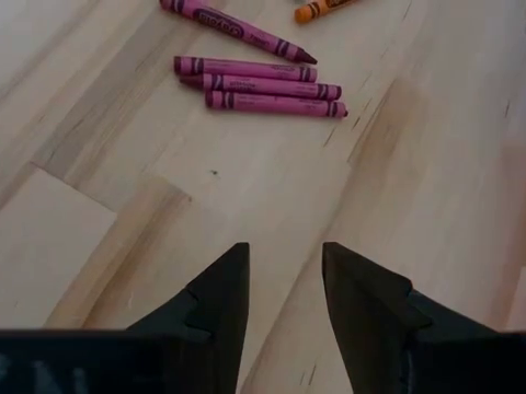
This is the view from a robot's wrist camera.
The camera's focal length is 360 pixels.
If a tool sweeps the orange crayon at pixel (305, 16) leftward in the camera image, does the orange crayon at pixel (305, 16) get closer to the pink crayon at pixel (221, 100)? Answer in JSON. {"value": "yes"}
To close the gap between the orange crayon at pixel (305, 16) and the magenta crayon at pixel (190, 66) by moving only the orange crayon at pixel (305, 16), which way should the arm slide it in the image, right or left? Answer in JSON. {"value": "left"}
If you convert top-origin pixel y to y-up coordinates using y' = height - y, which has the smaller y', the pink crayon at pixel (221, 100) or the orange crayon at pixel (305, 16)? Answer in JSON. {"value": "the pink crayon"}
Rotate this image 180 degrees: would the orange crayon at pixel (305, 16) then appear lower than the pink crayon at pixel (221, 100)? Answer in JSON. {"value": "yes"}
